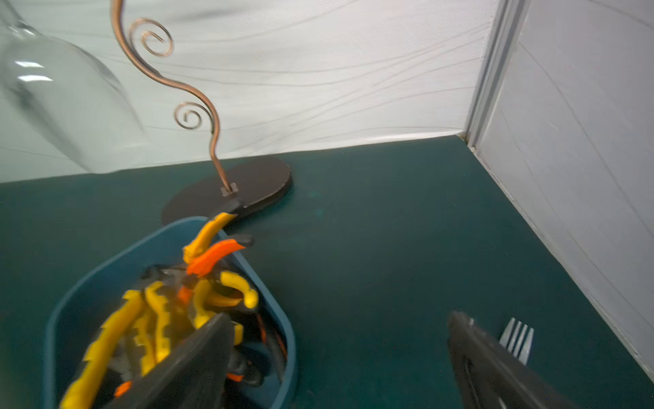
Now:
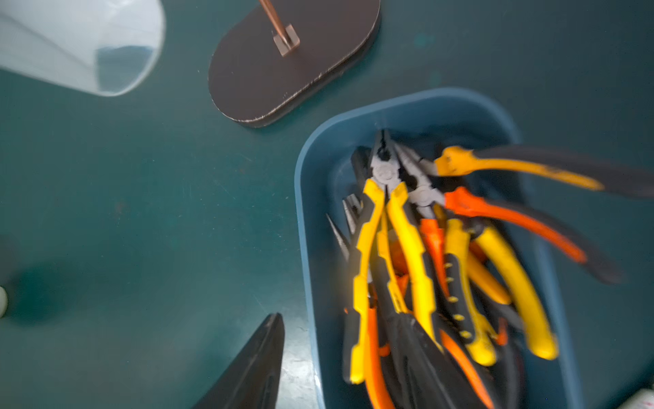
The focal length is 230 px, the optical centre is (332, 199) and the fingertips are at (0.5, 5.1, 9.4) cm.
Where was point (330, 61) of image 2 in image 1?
[254, 200]
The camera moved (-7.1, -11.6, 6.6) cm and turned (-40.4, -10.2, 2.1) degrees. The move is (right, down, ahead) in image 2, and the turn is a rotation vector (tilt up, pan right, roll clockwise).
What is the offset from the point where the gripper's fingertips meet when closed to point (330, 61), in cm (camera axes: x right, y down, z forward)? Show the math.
Match in image 1: (254, 200)
Lens distortion: small
With the camera's turn undone = (254, 200) rotated by (40.4, 10.2, -2.1) degrees = (280, 13)
Parallax in x = 280 - 330 = -50 px
Pixels from centre = 280 - 332 = -52 px
Depth = (focal length × move right - pixels from centre × move ahead) / parallax = (230 × (-7.1) - (-52) × 6.6) / (-50) = (-1633 - (-343.2)) / (-50) = -1289.8 / (-50) = 25.8 cm
Right of the camera ≈ -0.3 cm
Down from the camera ≈ -14.5 cm
Offset = (right, down, depth) - fingertips = (-0.3, -14.5, 25.8) - (0.5, 5.1, 9.4) = (-0.8, -19.6, 16.4) cm
Between the fingers? no
